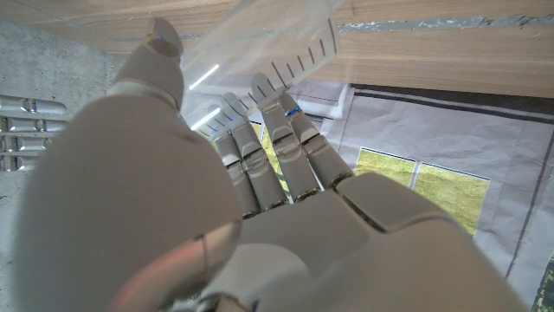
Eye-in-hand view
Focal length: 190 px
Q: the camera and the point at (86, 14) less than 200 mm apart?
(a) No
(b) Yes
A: a
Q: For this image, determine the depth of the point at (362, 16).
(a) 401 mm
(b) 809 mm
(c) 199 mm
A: c
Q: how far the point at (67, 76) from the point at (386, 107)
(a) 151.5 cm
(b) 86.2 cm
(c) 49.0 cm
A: b
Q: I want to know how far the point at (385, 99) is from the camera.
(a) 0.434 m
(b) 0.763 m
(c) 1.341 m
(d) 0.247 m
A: a
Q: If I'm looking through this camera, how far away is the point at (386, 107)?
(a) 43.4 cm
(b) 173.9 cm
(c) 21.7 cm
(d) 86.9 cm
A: a
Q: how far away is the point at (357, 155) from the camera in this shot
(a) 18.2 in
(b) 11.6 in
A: a
